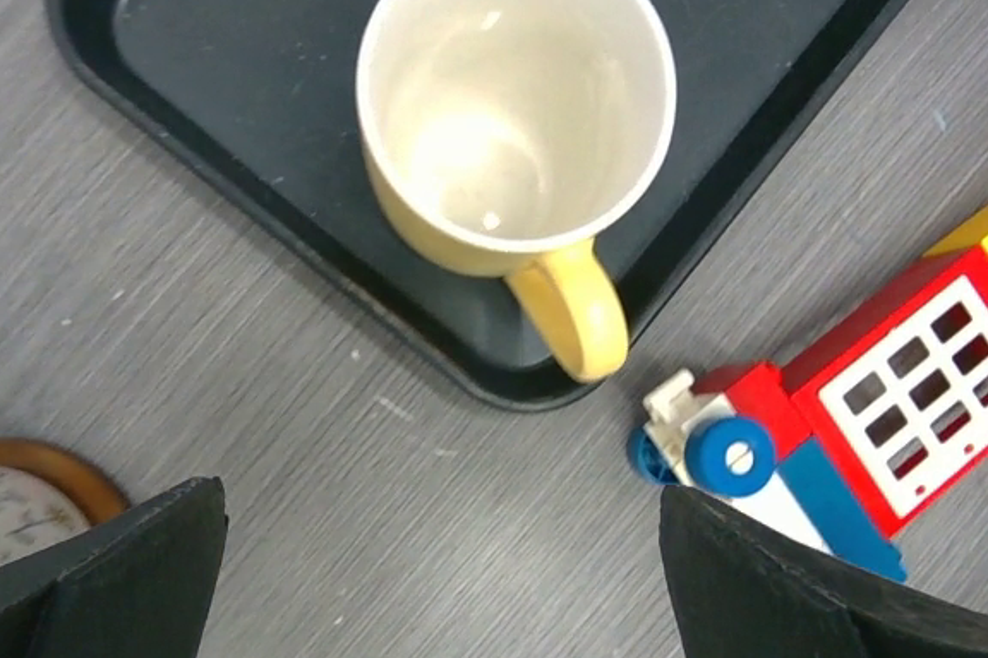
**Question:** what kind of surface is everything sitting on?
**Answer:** a grey wood-grain surface

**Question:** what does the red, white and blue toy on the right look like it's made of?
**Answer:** plastic

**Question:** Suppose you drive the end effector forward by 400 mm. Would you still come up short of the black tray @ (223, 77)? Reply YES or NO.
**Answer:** NO

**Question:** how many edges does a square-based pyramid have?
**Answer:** eight

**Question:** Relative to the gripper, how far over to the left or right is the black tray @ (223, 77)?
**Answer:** To line the gripper up with the black tray @ (223, 77), it needs to move 83 mm to the left.

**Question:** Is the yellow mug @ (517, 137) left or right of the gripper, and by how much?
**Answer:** The horizontal offset in the image from the tool tip to the yellow mug @ (517, 137) is 27 mm to the right.

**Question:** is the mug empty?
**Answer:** yes, it looks empty

